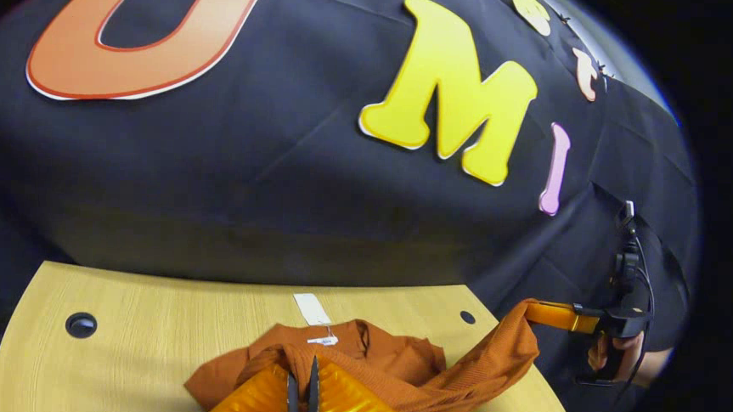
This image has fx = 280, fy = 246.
Seen from the camera, which is farther off, the surface at (x=118, y=169) or the surface at (x=316, y=292)? -> the surface at (x=316, y=292)
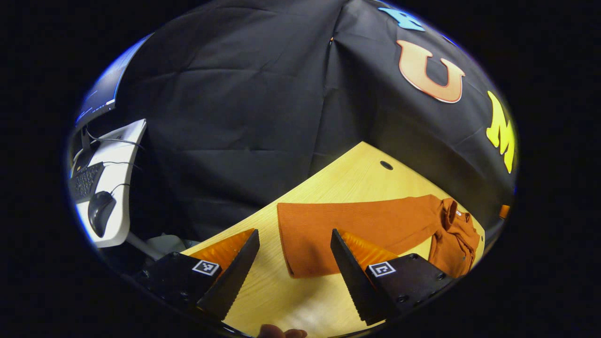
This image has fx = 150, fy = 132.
Seen from the camera, which is farther off, the surface at (x=278, y=98) or the surface at (x=305, y=236)? -> the surface at (x=278, y=98)
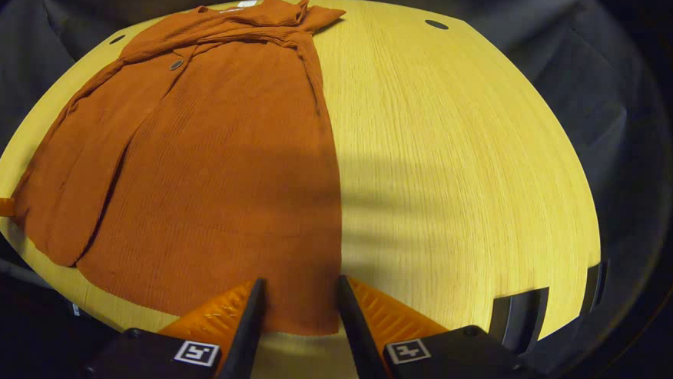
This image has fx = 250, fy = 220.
Seen from the camera, which is farther off, the surface at (x=297, y=198) or the surface at (x=266, y=91)? -> the surface at (x=266, y=91)
